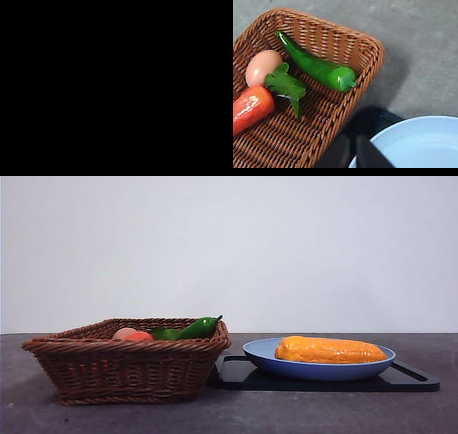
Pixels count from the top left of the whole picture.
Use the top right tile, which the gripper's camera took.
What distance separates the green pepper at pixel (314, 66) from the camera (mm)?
483 mm
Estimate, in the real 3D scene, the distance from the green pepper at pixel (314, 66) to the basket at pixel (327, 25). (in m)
0.059 m
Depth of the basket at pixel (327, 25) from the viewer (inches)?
19.8 in
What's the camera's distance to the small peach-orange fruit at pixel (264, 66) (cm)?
48.4 cm
